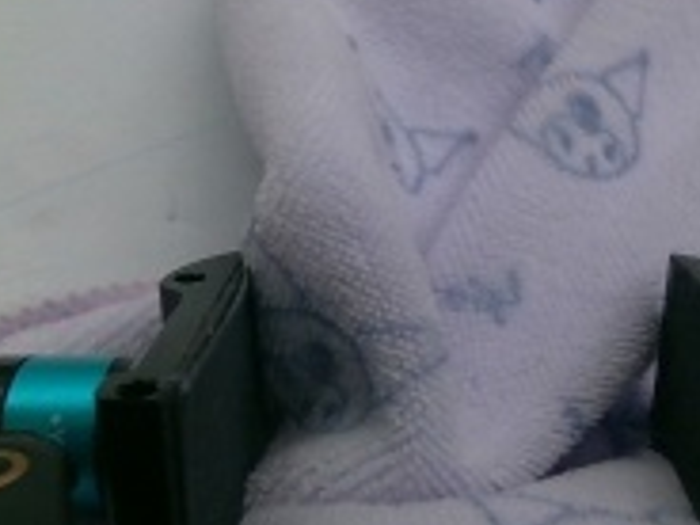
How far does the camera sit from the surface at (401, 138) in millimetres? Leave out the unit. -> 118
The surface at (195, 74) farther than the surface at (583, 241) by in millimetres? Leave out the unit. -> 41
Going by depth from the camera, is the surface at (496, 382) the nearer one relative to the surface at (116, 32)? True or false? -> True
